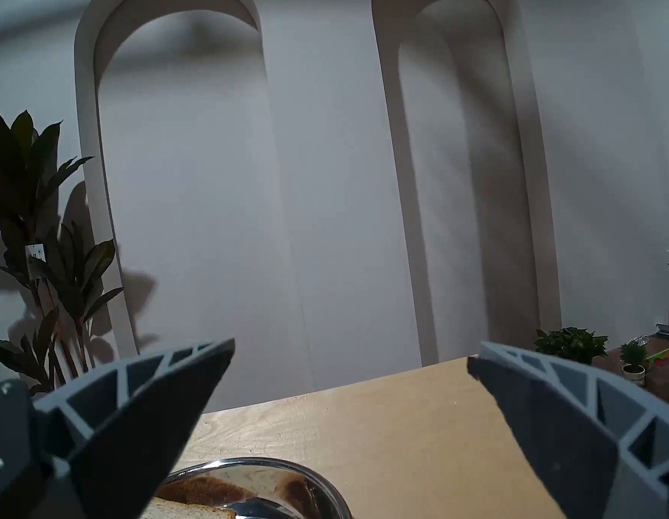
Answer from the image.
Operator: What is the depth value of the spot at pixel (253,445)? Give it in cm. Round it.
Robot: Approximately 39 cm
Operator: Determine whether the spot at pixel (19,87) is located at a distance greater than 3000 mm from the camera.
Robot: No
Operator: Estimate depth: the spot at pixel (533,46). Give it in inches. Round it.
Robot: Approximately 65 in
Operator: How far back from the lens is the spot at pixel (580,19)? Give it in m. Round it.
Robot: Approximately 1.67 m
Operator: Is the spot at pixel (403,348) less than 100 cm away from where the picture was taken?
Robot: No
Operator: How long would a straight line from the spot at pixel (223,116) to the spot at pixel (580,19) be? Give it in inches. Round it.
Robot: Approximately 77 in
